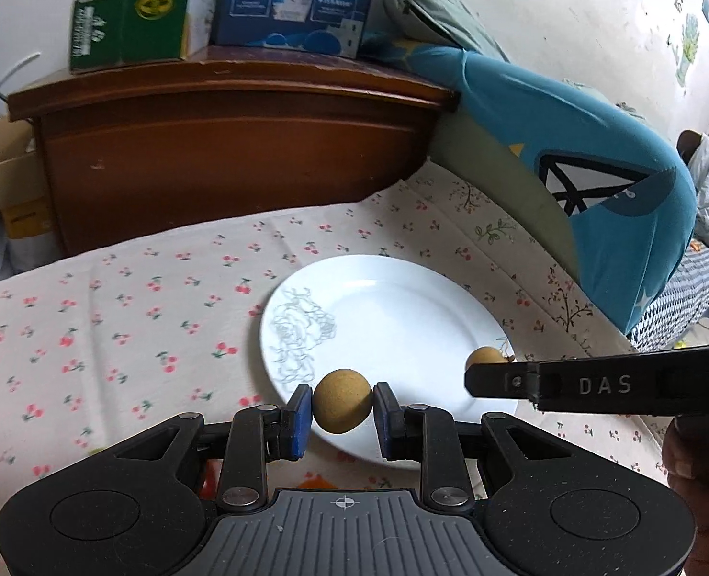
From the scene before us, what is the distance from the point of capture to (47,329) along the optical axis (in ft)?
0.663

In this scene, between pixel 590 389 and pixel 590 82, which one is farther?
pixel 590 82

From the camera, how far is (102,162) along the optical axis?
27.6cm

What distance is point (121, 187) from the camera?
0.304 m

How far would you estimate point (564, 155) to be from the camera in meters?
0.272

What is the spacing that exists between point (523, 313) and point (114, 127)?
1.437 feet

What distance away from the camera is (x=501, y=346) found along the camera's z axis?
0.938ft

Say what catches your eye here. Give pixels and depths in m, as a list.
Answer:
- white plate [394, 305]: 0.309 m
- dark wooden headboard [229, 152]: 0.337 m
- cherry-print cloth [105, 338]: 0.215 m
- blue cushion [598, 167]: 0.243 m

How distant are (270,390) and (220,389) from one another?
3.4 cm

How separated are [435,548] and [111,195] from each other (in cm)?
39.7

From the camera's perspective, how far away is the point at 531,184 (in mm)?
312

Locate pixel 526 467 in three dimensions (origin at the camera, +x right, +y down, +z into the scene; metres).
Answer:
(0.038, 0.038, 0.064)

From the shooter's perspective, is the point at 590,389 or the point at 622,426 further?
the point at 622,426

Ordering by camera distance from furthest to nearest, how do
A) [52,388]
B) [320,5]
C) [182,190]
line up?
1. [320,5]
2. [182,190]
3. [52,388]

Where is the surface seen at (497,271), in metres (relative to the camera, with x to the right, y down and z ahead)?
(0.146, -0.018, 0.346)

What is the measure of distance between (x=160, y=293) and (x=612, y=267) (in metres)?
0.375

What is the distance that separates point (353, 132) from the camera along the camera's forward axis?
37.9 centimetres

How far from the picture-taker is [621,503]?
0.149ft
